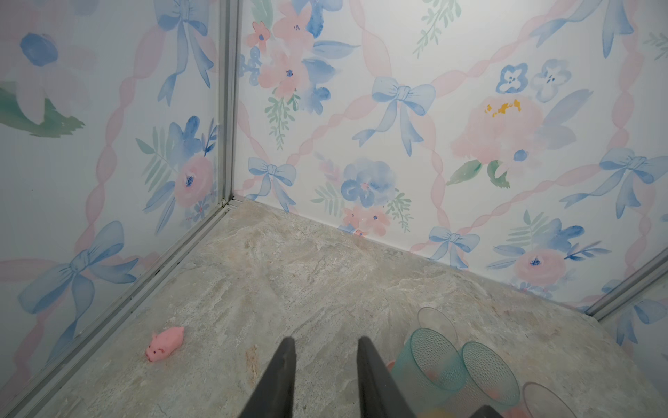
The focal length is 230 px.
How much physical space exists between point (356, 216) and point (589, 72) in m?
0.577

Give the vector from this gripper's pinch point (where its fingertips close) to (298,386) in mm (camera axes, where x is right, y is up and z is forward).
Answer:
(-46, -196, 266)

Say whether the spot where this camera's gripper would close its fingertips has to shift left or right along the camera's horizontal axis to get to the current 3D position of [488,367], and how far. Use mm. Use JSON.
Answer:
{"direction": "right", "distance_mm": 243}

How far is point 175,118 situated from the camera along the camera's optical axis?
449mm

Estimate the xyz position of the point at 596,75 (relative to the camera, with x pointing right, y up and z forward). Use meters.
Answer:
(0.544, 0.263, 0.478)

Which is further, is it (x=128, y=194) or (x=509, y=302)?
(x=509, y=302)

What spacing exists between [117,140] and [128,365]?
30.0 cm

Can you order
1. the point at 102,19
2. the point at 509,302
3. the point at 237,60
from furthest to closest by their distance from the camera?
1. the point at 509,302
2. the point at 237,60
3. the point at 102,19

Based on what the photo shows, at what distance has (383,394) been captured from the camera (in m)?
0.064

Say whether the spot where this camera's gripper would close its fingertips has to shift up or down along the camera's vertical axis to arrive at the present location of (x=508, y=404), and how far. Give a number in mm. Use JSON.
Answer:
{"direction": "down", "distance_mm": 179}

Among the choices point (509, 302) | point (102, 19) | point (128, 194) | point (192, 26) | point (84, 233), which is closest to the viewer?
point (102, 19)

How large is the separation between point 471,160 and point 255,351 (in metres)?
0.622

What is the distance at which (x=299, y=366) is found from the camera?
0.382 meters

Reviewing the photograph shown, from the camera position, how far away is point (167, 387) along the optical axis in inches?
12.49

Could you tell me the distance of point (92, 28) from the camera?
0.276 m

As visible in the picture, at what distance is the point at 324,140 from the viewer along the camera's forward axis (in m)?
0.622

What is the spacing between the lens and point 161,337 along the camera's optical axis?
0.338 meters

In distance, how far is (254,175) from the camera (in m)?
0.696

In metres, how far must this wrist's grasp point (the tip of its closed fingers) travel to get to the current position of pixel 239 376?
0.336

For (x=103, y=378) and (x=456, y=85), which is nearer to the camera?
(x=103, y=378)

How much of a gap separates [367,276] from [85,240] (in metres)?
0.523

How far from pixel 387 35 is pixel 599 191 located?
0.630 m

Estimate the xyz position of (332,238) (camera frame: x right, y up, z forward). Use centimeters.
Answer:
(1.0, -6.6, 66.4)

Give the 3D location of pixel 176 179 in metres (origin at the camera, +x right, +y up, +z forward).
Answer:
(-0.329, 0.069, 0.506)

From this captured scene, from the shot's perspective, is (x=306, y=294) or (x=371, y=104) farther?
(x=371, y=104)

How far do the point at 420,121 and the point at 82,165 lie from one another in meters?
0.621

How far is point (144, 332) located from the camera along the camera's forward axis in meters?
0.361
